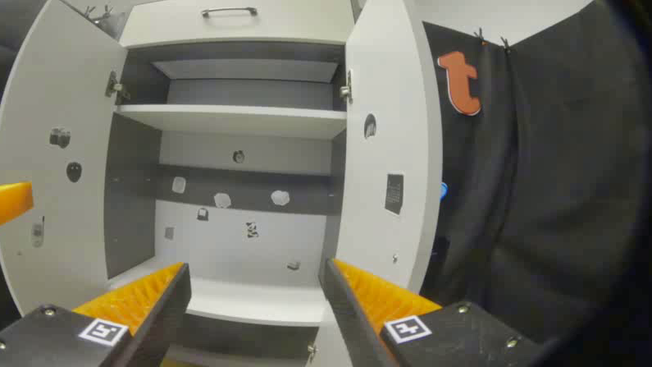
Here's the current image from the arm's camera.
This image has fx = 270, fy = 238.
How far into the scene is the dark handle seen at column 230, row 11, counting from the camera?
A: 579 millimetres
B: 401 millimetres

B

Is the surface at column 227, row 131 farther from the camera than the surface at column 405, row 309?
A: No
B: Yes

B

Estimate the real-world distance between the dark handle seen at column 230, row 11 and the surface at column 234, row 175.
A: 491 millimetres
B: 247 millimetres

A

